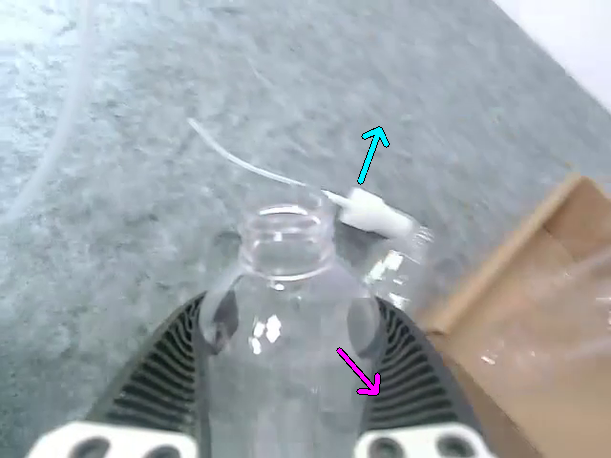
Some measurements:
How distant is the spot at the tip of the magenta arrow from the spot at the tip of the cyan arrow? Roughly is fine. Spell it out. Twenty-four centimetres.
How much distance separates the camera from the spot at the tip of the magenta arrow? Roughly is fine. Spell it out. Nine centimetres.
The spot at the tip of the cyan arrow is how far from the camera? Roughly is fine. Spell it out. Thirty centimetres.
